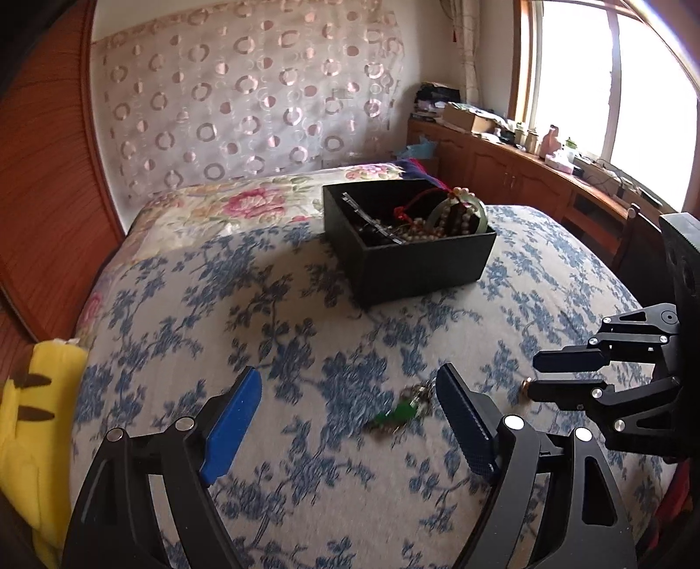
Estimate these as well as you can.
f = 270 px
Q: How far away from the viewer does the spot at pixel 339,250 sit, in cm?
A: 25.0 cm
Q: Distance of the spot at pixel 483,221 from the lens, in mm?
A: 211 mm
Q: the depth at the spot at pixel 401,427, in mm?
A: 148 mm
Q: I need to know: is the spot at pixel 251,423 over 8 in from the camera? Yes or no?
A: no
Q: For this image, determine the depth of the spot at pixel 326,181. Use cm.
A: 118.6 cm
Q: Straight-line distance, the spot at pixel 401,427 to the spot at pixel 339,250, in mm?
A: 165 mm
